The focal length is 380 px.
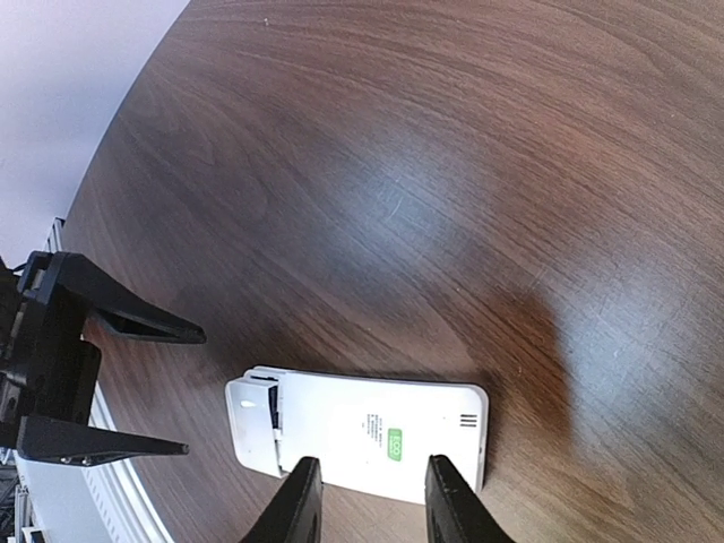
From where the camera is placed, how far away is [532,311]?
157 millimetres

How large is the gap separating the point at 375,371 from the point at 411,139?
125 millimetres

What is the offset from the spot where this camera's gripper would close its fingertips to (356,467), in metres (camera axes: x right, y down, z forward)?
(-0.007, 0.037, 0.069)

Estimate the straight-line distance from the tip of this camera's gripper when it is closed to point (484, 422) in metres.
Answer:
0.072

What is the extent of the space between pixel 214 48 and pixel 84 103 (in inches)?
11.24

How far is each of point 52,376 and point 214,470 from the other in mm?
133

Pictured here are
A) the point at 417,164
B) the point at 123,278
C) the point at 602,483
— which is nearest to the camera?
the point at 602,483

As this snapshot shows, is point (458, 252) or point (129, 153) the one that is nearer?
point (458, 252)

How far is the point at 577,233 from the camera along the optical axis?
153 millimetres

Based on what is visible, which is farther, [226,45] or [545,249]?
[226,45]

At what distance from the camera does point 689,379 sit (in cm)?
11.6

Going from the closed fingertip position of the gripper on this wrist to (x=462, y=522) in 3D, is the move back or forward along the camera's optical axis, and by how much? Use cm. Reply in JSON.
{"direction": "back", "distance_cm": 3.1}

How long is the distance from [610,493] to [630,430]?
2.9cm

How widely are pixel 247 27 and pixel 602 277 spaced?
0.380 meters

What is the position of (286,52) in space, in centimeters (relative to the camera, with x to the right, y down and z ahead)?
(-6.7, -17.9, 27.8)

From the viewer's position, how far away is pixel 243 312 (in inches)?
9.34

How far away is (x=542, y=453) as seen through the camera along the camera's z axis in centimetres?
14.1

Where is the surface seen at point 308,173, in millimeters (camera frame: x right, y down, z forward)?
(-37, -60, 234)

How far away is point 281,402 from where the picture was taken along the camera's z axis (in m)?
0.190

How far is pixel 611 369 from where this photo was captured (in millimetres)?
135

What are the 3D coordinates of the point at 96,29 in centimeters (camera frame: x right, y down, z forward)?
(-40.1, -35.4, 39.1)

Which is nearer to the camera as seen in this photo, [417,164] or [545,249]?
[545,249]

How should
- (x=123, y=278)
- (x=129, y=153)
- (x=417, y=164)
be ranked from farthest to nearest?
(x=129, y=153)
(x=123, y=278)
(x=417, y=164)

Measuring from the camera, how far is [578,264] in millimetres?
150

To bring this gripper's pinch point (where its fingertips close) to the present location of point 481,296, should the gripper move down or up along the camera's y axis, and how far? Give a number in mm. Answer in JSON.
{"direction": "up", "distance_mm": 42}

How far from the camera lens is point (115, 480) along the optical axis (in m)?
0.287

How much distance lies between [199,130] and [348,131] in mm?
174
